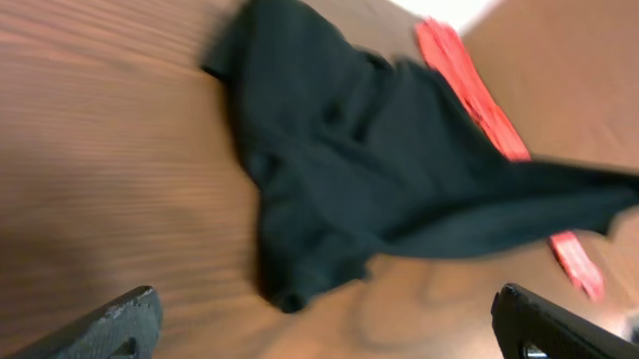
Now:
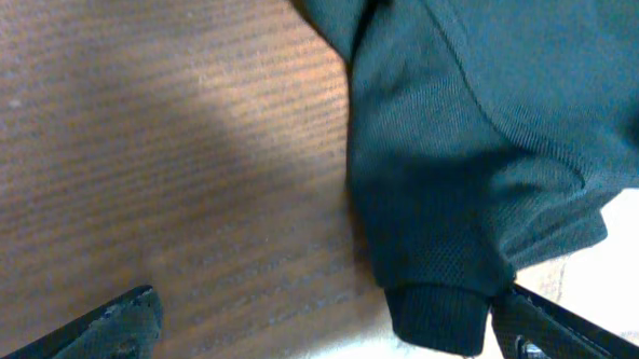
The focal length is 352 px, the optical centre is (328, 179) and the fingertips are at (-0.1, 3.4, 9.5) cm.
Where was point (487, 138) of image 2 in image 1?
[316, 224]
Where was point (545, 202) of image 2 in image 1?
[342, 254]
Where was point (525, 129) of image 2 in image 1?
[333, 223]
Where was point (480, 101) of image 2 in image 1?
[318, 209]
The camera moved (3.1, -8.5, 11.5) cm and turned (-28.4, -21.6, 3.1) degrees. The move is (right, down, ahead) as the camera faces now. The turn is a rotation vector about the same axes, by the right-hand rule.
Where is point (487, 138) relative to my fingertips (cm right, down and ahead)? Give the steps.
Match in image 1: (316, 224)
Lens distortion: small
Corrected for the turn = (316, 224) rotated by (28.4, 21.6, -3.1) degrees = (458, 34)
Parallax in y = 34 - 138 = -104 px
Pixels from centre = 34 - 179 = -145 px
Depth = (focal length * move down - pixels from centre * move ahead) / parallax = (352 * (-8.5) - (-145) * 11.5) / (-104) = (-2992 - (-1667.5)) / (-104) = -1324.5 / (-104) = 12.7 cm
Right of the camera = (x - centre x) * depth / focal length = (487 - 328) * 12.7 / 352 = 5.7 cm
Down from the camera = (y - centre y) * depth / focal length = (138 - 179) * 12.7 / 352 = -1.5 cm
From the fingertips = (right, down, depth) - fingertips = (5.7, -1.5, 12.7) - (-0.1, 3.4, 9.5) = (5.8, -4.9, 3.2) cm
Between the fingers? no
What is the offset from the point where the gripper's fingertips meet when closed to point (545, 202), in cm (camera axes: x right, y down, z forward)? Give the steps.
Match in image 1: (342, 254)
Lens distortion: small
Corrected for the turn = (342, 254) rotated by (28.4, 21.6, -3.1) degrees = (488, 67)
Parallax in y = 67 - 202 = -135 px
Pixels from centre = 67 - 179 = -112 px
Depth = (focal length * move down - pixels from centre * move ahead) / parallax = (352 * (-8.5) - (-112) * 11.5) / (-135) = (-2992 - (-1288)) / (-135) = -1704 / (-135) = 12.6 cm
Right of the camera = (x - centre x) * depth / focal length = (545 - 328) * 12.6 / 352 = 7.8 cm
Down from the camera = (y - centre y) * depth / focal length = (202 - 179) * 12.6 / 352 = 0.8 cm
From the fingertips = (right, down, depth) - fingertips = (7.8, 0.8, 12.6) - (-0.1, 3.4, 9.5) = (7.9, -2.6, 3.1) cm
Between the fingers? no
